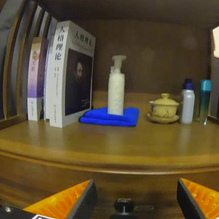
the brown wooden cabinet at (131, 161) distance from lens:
8 inches
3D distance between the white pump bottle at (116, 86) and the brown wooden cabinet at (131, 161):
10 inches
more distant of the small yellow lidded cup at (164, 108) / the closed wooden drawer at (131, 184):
the small yellow lidded cup
